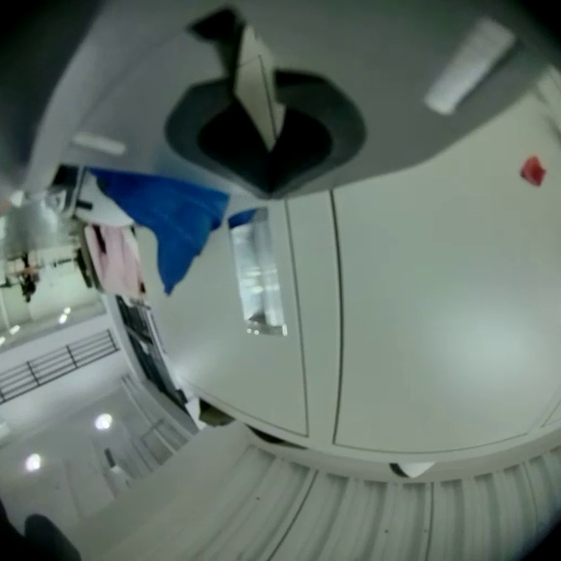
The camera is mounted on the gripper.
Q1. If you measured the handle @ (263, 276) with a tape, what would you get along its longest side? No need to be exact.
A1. about 11 cm

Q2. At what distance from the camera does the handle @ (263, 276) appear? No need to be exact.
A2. about 13 cm

